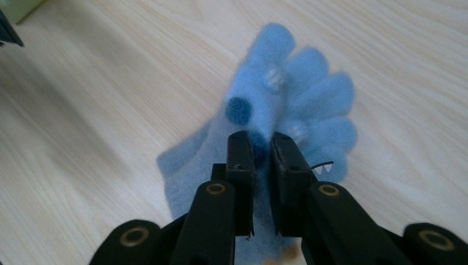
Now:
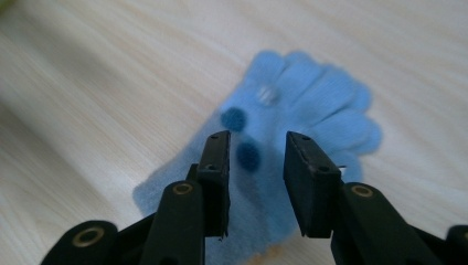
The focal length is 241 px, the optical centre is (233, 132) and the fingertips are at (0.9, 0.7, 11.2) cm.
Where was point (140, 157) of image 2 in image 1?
[152, 140]
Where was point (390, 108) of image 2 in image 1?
[367, 113]
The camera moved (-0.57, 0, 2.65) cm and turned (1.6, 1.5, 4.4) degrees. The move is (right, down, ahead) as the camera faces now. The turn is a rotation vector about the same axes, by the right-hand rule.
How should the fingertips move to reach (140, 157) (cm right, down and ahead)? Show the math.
Same point in image 1: (152, 140)
Lens distortion: small
Without the rotation = (152, 140) rotated by (-1.6, -1.5, -4.4) degrees = (146, 153)
Shift in x = 146 − 140 = 6 px, too small to triangulate
Depth ≈ 15.3 cm
Right of the camera = (x − centre x) × depth / focal length = (140 − 233) × 15.3 / 241 = -5.9 cm
Down from the camera = (y − centre y) × depth / focal length = (157 − 132) × 15.3 / 241 = 1.6 cm
From the fingertips = (right, down, depth) − fingertips = (-5.9, 1.6, 15.3) − (0.9, 0.7, 11.2) = (-6.8, 0.9, 4.1) cm
Would closing now pinch that exact spot? no
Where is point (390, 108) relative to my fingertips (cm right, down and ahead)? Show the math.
Same point in image 1: (367, 113)
Lens distortion: small
Without the rotation = (367, 113) rotated by (-1.6, -1.5, -4.4) degrees = (357, 110)
Shift in x = 357 − 390 = -33 px
Pixels from centre = 357 − 233 = 124 px
Depth = (focal length × move right − pixels from centre × move ahead) / shift = (241 × (-0.57) − 124 × 2.65) / (-33) = (-137.37 − 328.6) / (-33) = -465.97 / (-33) = 14.1 cm
Right of the camera = (x − centre x) × depth / focal length = (390 − 233) × 14.1 / 241 = 9.2 cm
Down from the camera = (y − centre y) × depth / focal length = (108 − 132) × 14.1 / 241 = -1.4 cm
From the fingertips = (right, down, depth) − fingertips = (9.2, -1.4, 14.1) − (0.9, 0.7, 11.2) = (8.3, -2.1, 2.9) cm
Would closing now pinch that exact spot? no
